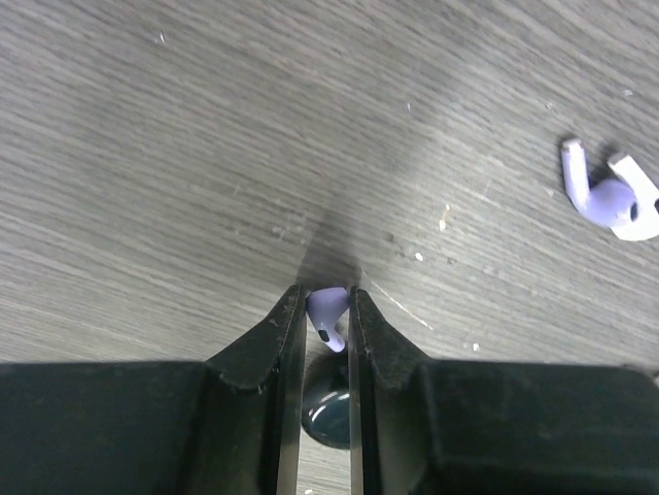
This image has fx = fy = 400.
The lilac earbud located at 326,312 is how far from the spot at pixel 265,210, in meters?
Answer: About 0.041 meters
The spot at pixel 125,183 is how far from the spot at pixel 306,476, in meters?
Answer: About 0.183 meters
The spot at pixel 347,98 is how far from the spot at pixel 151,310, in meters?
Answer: About 0.108 meters
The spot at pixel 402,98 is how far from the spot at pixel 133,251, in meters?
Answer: About 0.103 meters
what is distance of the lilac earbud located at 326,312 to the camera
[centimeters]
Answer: About 14.3 centimeters
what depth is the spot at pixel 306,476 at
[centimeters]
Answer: About 22.2 centimeters
